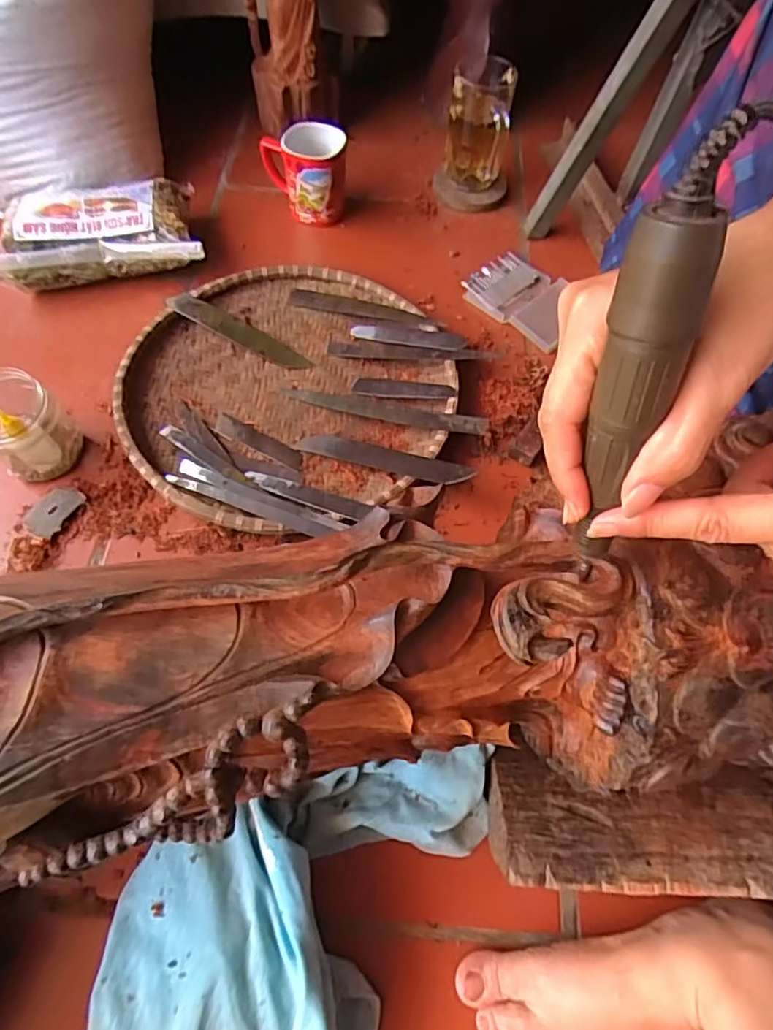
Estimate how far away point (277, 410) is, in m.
0.595
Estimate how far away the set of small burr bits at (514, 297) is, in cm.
70.1
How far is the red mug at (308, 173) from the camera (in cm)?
73.8
